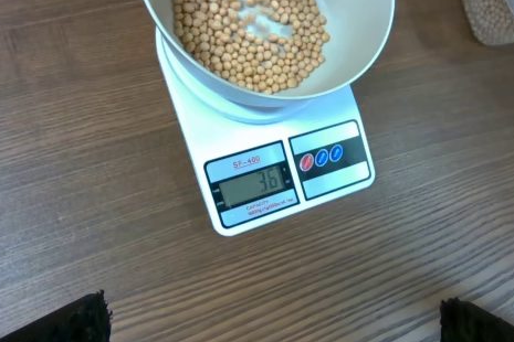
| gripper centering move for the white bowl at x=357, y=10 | Right 5.6 centimeters; up 7.5 centimeters |
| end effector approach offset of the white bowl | 23.3 centimeters |
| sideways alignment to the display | Left 2.5 centimeters |
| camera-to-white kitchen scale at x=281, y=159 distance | 29.6 centimeters |
